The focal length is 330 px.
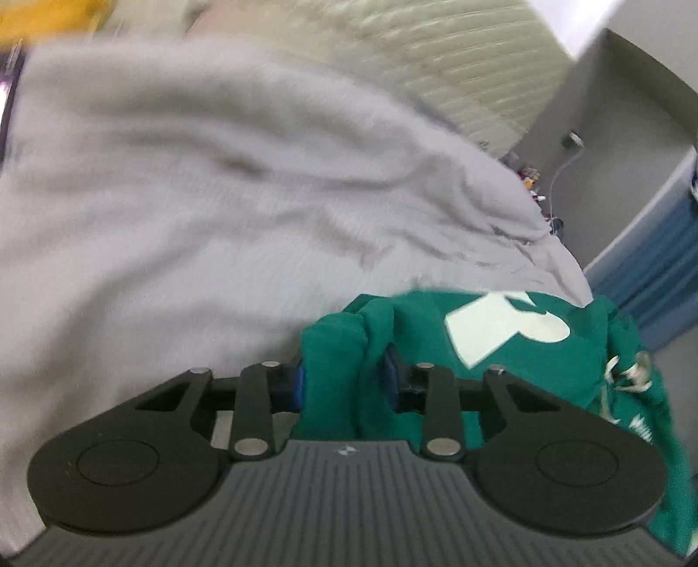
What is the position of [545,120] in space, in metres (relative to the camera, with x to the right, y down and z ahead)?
(0.709, -0.552, 0.915)

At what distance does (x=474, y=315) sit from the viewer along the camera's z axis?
0.933 ft

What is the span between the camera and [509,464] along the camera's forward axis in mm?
50

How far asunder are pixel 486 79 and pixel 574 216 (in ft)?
2.54

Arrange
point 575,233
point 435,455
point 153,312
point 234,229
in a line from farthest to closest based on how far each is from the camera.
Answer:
1. point 575,233
2. point 234,229
3. point 153,312
4. point 435,455

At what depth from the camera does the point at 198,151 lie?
0.890 feet

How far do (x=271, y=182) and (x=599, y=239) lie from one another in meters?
1.31

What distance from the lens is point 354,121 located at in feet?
1.04

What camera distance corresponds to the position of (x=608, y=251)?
1012 mm

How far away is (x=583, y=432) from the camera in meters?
0.05

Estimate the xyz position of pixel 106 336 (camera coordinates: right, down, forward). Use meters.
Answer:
(-0.138, 0.035, 0.147)

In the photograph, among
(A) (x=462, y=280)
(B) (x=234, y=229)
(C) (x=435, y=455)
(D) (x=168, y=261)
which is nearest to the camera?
(C) (x=435, y=455)

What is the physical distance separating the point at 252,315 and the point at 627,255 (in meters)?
1.94

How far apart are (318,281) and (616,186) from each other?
134.7 centimetres

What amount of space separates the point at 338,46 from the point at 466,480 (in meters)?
0.69

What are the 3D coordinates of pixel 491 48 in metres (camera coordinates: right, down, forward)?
(0.357, -0.559, 0.606)

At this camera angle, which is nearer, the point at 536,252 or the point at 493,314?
the point at 493,314

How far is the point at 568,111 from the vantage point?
2.968 feet

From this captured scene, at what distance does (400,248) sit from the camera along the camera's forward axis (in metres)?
0.33

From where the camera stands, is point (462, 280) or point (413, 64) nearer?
point (462, 280)

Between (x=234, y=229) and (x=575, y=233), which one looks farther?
(x=575, y=233)

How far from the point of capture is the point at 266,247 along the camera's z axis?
25.1 centimetres

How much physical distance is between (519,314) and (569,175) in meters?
1.19
